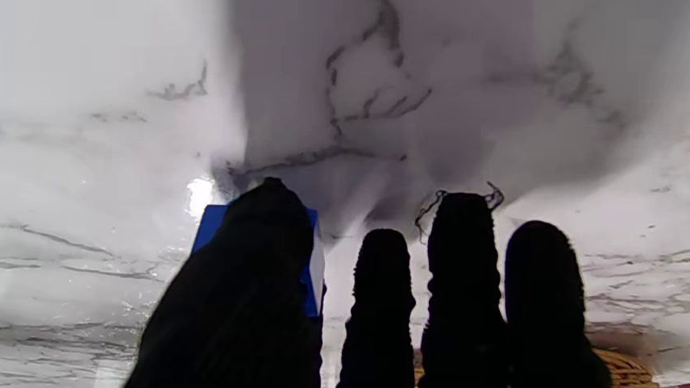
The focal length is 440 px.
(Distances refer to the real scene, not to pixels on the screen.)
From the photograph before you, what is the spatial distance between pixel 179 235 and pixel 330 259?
56mm

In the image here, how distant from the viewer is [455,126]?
0.105m

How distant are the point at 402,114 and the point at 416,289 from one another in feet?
0.378

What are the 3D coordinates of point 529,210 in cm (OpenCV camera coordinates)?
(5.8, 0.5, 13.4)

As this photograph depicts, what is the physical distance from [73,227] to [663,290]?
24.2cm

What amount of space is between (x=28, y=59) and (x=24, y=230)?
0.305 ft

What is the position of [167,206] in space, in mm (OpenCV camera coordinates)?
(-56, 4, 143)

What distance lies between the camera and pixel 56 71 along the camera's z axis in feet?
0.320

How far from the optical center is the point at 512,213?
5.39 inches

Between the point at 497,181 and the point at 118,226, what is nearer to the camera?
the point at 497,181

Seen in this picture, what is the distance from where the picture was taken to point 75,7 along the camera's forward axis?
3.31 inches

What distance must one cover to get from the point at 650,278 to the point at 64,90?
0.696ft

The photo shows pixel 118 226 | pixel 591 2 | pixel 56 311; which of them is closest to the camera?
pixel 591 2

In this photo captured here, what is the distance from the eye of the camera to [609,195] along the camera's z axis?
12.6cm

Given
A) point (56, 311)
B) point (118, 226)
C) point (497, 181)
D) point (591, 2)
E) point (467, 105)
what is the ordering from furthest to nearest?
point (56, 311) → point (118, 226) → point (497, 181) → point (467, 105) → point (591, 2)

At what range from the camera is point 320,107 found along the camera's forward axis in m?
0.102

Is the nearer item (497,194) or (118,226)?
(497,194)

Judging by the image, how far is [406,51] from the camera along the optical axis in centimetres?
8.8

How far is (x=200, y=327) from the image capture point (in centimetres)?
6.7

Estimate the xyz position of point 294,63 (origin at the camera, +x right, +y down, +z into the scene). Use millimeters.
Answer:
(-10, -26, 92)

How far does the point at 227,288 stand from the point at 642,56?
89mm

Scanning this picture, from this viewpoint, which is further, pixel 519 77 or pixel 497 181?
pixel 497 181

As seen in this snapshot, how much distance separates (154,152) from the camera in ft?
0.393
